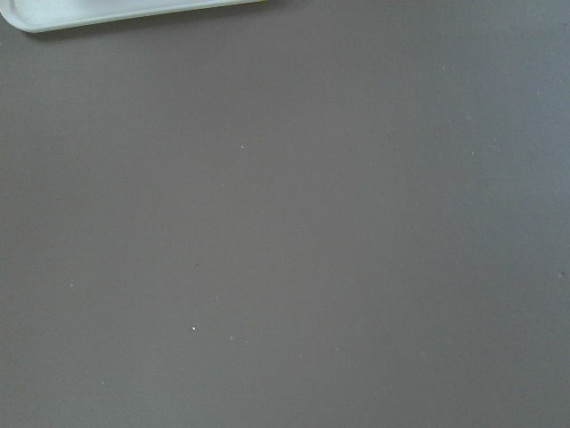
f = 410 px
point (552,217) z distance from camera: 39.8 cm
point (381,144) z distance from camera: 40.1 cm
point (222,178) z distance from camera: 40.2 cm
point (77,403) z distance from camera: 39.7 cm
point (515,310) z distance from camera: 39.5 cm
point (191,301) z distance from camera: 39.9 cm
